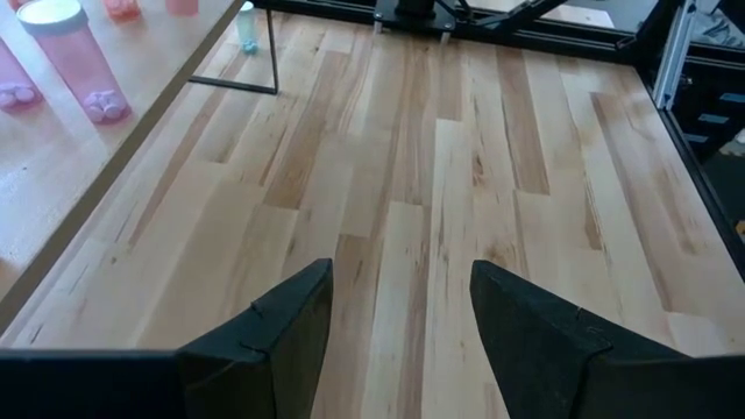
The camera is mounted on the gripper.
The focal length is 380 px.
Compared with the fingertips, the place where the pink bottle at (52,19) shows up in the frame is higher.
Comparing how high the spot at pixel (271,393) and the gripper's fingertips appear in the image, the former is lower.
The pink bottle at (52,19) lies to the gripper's left.
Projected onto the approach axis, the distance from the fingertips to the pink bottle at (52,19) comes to 0.101 m.
